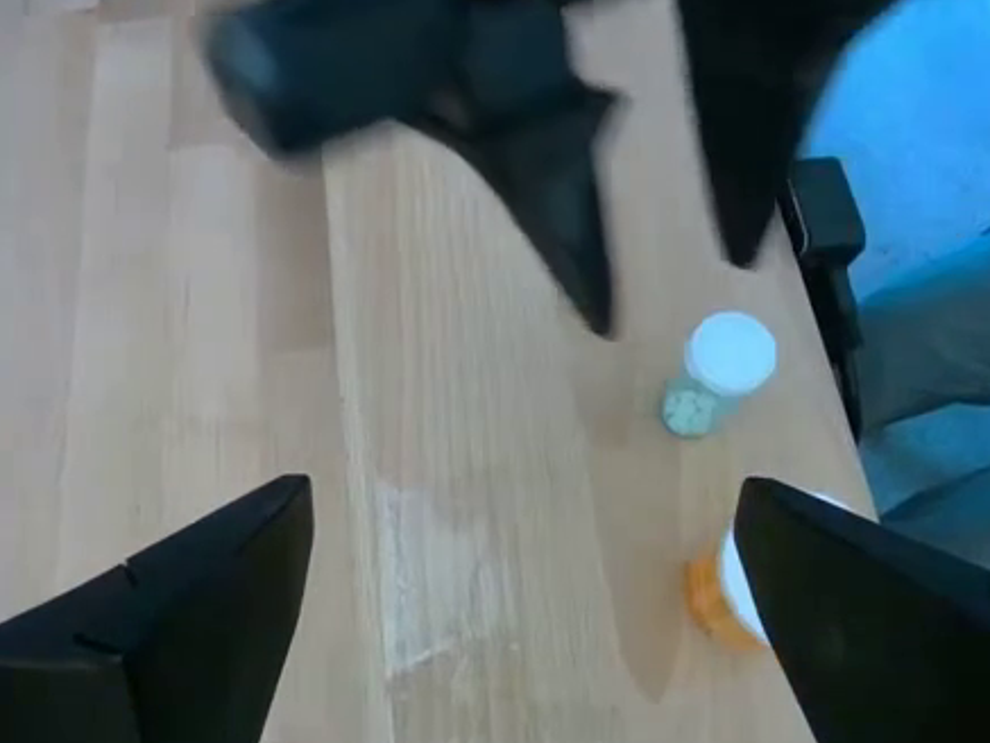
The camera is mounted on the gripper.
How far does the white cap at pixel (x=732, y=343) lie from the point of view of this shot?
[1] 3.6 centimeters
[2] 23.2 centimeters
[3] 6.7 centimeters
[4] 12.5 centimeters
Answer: [2]
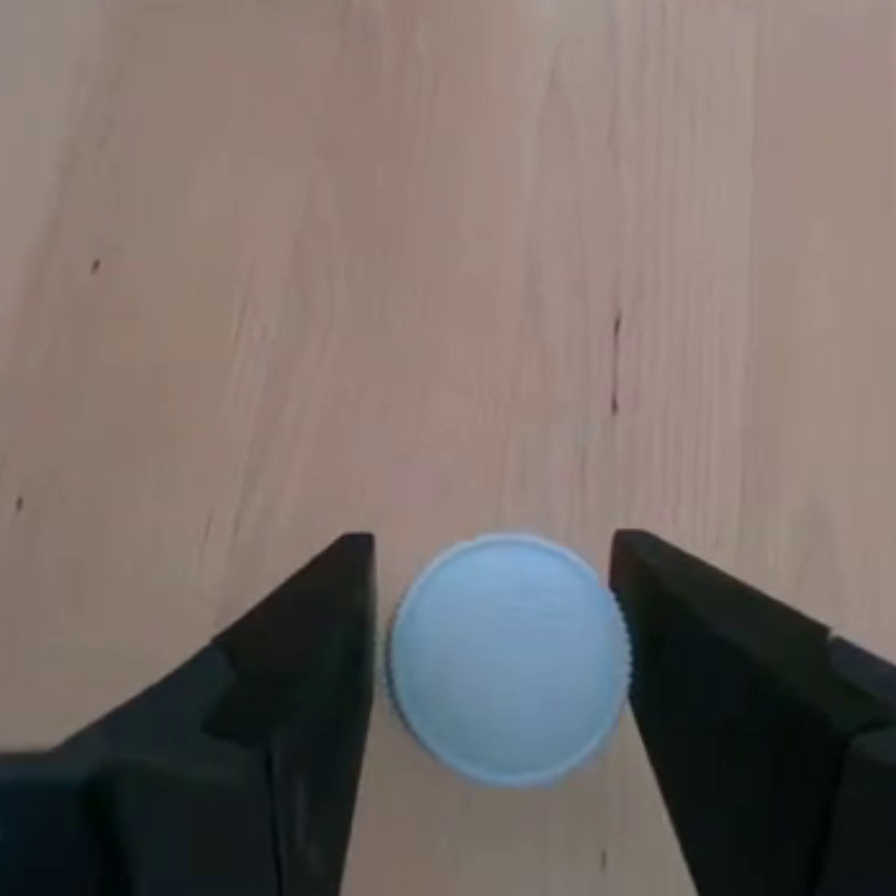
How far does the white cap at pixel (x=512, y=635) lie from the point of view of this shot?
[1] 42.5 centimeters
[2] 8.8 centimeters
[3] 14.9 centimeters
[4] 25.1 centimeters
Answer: [2]
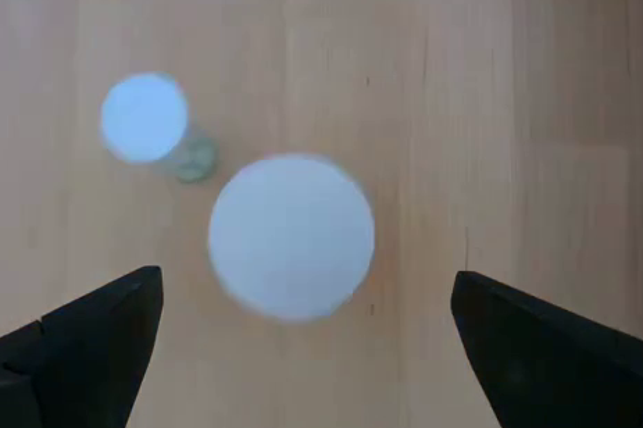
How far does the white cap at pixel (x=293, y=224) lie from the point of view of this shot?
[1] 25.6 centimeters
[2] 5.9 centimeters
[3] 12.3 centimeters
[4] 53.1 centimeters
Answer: [3]
